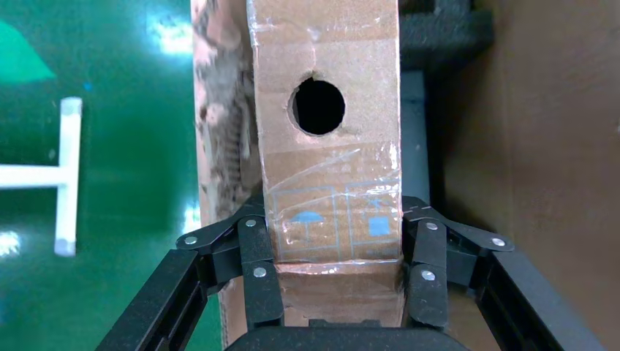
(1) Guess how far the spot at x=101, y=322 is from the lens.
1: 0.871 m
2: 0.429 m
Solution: 2
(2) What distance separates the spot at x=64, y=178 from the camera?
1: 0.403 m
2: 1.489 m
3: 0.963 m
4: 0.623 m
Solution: 1
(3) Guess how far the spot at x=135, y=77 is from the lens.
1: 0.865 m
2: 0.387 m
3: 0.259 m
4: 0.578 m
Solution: 2
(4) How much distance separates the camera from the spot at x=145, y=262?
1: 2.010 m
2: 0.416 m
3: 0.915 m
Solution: 2
